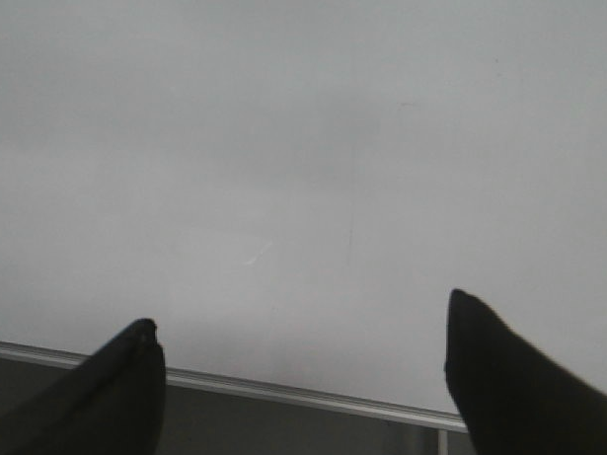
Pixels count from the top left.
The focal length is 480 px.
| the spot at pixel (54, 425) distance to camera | 72mm |
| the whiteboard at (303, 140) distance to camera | 304mm |
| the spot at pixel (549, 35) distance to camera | 263mm |
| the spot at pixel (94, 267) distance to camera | 369mm |
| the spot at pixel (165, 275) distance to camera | 367mm |
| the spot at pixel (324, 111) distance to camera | 294mm |
